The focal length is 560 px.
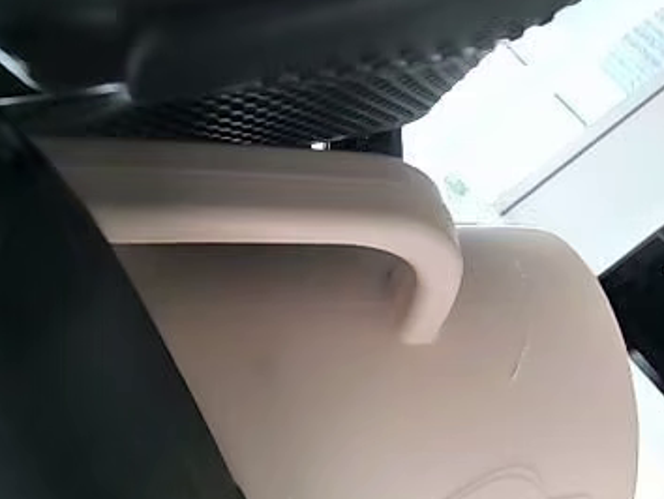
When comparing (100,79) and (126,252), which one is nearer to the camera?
(100,79)

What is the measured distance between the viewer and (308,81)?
65mm

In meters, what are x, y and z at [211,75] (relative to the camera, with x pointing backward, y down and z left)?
(-0.061, -0.018, 0.013)

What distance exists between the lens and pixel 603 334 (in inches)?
4.18

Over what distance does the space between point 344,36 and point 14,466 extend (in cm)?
4.9

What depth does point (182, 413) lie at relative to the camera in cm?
6.5

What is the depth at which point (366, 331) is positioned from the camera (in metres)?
0.09

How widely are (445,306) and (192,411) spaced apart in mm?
40

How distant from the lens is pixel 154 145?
2.57 inches

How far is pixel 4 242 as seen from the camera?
47mm

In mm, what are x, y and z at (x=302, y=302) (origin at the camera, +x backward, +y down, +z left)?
(-90, 9, 5)

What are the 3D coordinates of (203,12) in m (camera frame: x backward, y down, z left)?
(-0.054, -0.022, 0.012)

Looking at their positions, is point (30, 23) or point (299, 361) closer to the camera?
point (30, 23)

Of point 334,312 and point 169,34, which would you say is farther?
point 334,312

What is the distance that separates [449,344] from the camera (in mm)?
97

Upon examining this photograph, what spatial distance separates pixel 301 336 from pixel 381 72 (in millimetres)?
43

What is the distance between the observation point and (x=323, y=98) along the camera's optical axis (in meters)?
0.07

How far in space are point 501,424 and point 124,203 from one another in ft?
0.24

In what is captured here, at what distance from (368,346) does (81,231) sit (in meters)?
0.05

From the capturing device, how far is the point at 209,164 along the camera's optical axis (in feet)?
0.21

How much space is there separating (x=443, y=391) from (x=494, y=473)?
17 millimetres
